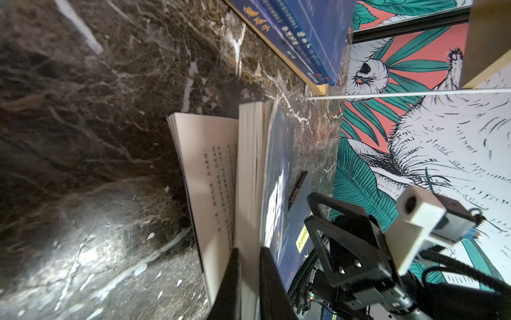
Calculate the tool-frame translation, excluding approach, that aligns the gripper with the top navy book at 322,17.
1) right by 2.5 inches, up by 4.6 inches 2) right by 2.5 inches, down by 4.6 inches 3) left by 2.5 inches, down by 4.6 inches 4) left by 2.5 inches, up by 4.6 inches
1)
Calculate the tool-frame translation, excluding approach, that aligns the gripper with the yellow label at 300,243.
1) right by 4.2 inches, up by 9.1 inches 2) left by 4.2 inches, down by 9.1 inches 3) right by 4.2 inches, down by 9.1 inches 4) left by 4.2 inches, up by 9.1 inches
3)
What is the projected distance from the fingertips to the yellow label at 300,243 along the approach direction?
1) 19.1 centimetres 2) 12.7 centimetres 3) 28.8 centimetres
1)
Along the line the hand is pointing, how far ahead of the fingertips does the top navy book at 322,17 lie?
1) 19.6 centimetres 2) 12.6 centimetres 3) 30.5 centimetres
2)
